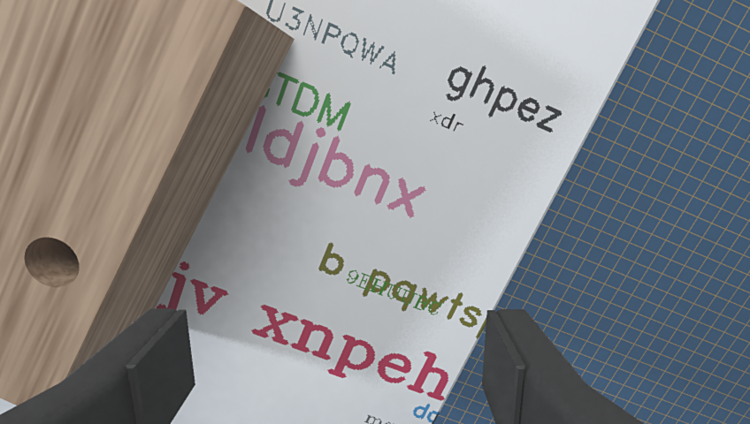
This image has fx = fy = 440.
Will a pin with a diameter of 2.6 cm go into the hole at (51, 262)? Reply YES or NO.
NO.
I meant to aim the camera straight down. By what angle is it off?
15 deg.
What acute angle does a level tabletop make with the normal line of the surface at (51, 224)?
90 deg.
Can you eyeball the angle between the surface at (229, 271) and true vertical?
90 deg.
